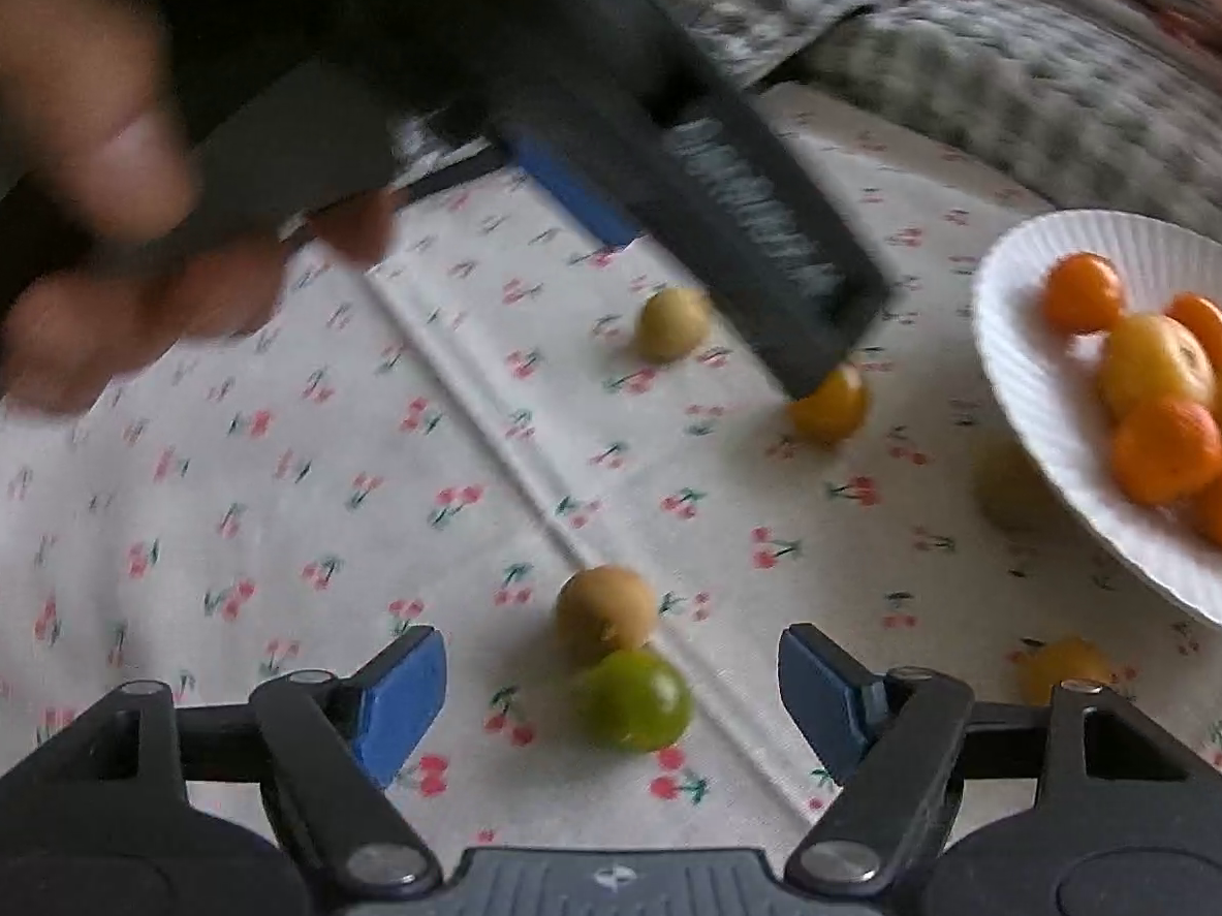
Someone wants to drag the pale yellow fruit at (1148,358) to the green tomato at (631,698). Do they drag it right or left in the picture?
left

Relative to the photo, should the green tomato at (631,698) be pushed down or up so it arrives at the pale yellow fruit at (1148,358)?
up

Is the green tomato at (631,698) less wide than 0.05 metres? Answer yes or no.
Yes

